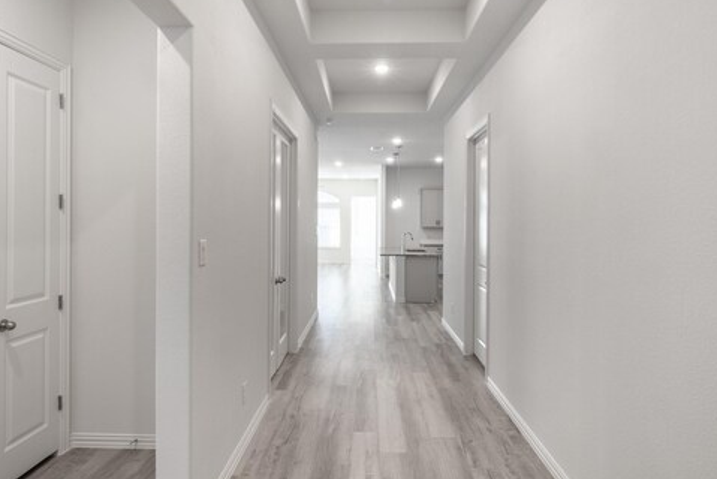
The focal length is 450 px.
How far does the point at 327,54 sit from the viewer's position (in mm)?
3599

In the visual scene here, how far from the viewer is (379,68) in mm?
4579

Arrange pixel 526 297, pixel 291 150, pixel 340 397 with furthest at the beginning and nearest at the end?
pixel 291 150 → pixel 340 397 → pixel 526 297

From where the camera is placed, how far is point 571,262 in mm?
2231

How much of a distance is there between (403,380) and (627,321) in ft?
7.98

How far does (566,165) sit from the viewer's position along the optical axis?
2274 mm

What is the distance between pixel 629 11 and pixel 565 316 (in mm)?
1385

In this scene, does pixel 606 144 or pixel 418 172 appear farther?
pixel 418 172

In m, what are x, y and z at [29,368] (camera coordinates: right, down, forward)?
(-1.75, 0.68, 2.41)

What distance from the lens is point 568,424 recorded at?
7.47 feet

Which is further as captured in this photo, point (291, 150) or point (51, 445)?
point (291, 150)

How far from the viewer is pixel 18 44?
225 cm

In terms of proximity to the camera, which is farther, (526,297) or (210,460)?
(526,297)

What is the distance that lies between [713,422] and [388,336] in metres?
4.26

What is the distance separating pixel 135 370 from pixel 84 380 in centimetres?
31

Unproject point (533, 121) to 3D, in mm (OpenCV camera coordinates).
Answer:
(1046, -705, 2712)

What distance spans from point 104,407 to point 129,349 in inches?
15.1

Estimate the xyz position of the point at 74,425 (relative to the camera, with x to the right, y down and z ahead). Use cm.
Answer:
(-169, 111, 272)

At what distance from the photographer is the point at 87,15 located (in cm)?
263

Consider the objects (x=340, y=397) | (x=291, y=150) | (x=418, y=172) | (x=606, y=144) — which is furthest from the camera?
(x=418, y=172)

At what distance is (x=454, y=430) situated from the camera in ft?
9.80

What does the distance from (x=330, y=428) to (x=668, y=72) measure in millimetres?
2618

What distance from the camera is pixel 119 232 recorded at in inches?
105
